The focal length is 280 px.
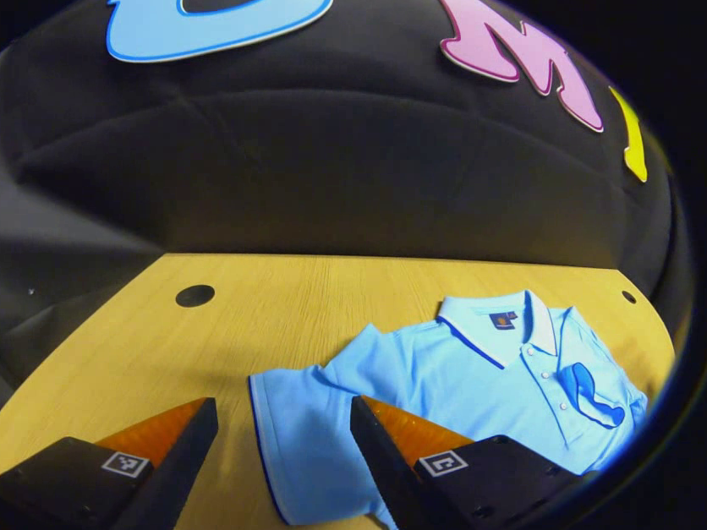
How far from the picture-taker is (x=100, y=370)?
0.156 metres

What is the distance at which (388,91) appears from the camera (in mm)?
244

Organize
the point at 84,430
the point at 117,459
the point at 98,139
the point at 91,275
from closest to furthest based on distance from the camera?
the point at 117,459
the point at 84,430
the point at 98,139
the point at 91,275

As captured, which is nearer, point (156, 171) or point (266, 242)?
point (156, 171)

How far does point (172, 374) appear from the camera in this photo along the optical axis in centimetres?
18.4

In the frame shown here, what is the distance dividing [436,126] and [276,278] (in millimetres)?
301

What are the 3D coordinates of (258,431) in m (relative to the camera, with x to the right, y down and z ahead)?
(-0.060, 0.136, 0.151)

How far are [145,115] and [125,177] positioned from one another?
111 mm

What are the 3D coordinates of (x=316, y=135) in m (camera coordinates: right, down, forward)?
(-0.033, -0.168, 0.277)

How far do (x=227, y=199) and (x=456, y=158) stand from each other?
0.304 m

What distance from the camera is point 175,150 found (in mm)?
256

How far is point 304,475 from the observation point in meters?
0.123

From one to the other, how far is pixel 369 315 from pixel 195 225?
0.283m

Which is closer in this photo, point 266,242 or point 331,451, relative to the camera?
point 331,451

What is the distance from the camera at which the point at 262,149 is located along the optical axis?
27.9 centimetres

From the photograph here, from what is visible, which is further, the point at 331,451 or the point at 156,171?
the point at 156,171

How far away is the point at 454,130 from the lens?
279mm

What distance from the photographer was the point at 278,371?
0.205 metres

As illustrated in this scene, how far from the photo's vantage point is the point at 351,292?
0.330 meters

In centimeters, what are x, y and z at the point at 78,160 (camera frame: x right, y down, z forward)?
(-37.6, -19.2, 20.7)

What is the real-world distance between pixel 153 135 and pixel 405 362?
40.6 cm

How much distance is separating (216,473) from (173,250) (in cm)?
38.5

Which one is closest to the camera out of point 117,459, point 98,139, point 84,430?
point 117,459
